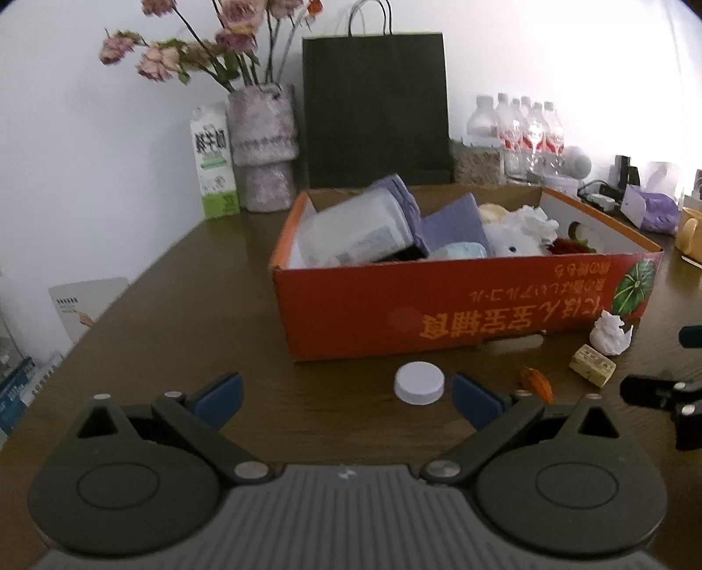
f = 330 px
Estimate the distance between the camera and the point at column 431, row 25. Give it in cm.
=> About 49.8 cm.
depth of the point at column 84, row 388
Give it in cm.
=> Close to 20.0 cm.
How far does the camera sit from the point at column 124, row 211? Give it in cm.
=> About 68.9 cm.
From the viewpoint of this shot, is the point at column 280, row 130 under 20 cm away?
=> no
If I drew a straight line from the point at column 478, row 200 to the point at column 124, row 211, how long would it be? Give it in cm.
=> Around 81.6 cm.
